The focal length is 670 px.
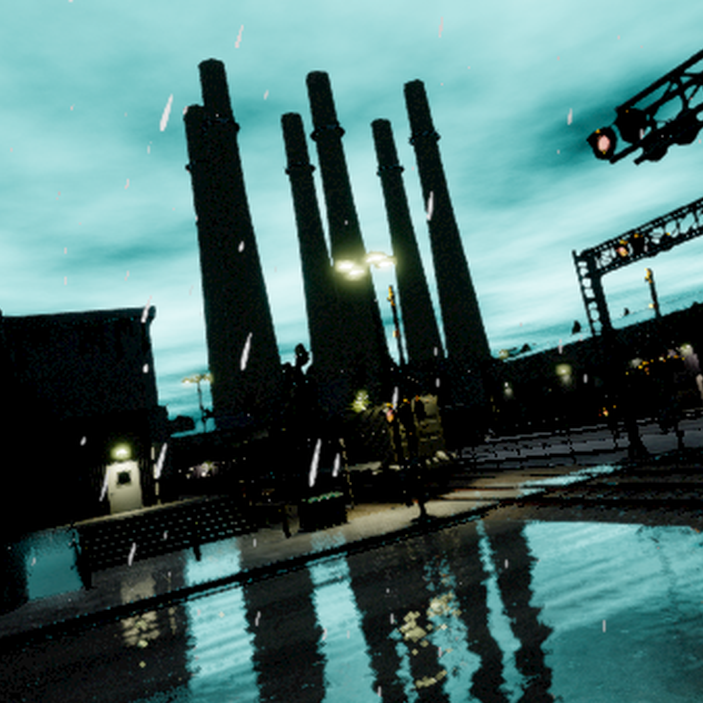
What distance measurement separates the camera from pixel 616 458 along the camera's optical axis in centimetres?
2835

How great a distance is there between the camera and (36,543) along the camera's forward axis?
26789 millimetres

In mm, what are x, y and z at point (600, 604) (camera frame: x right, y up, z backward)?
(3911, -3930, -10364)

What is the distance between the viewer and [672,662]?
772 cm

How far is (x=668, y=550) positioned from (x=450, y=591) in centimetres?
428

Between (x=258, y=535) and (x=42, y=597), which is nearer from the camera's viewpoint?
(x=42, y=597)

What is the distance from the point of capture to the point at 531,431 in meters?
69.3

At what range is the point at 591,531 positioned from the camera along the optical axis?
15.8 meters

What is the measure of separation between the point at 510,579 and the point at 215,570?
9.89m

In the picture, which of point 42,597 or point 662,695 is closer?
point 662,695

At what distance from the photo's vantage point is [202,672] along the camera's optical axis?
37.0ft

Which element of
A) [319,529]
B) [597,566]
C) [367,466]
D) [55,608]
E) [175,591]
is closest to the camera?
[597,566]

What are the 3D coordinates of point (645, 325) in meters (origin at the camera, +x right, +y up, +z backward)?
(24.81, 2.12, -53.97)

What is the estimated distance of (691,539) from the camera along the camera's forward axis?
13089 mm

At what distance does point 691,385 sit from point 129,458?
43.0 metres

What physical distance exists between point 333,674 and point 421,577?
5.30 m

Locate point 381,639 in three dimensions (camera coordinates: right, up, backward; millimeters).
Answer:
(542, -4606, -10980)

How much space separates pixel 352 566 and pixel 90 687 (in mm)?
7280

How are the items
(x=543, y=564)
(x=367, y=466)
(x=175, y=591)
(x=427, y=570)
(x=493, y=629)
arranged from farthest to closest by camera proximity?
(x=367, y=466)
(x=175, y=591)
(x=427, y=570)
(x=543, y=564)
(x=493, y=629)

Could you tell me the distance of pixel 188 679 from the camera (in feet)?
36.4

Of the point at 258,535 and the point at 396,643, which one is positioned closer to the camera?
the point at 396,643

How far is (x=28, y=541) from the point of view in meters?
27.1

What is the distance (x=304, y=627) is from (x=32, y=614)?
9788 mm
